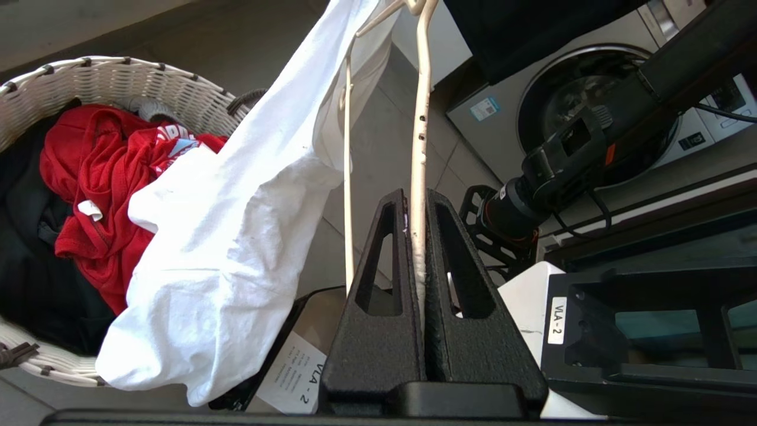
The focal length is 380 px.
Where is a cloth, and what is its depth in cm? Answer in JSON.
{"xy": [232, 215], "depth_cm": 37.5}
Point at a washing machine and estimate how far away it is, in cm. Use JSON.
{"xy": [513, 113], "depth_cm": 137.6}
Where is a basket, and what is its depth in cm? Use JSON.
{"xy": [96, 78], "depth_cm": 46.0}
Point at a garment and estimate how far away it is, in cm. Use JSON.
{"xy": [51, 302], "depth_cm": 39.3}
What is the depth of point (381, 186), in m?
1.185
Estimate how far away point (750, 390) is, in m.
0.189
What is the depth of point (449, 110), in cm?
149.4
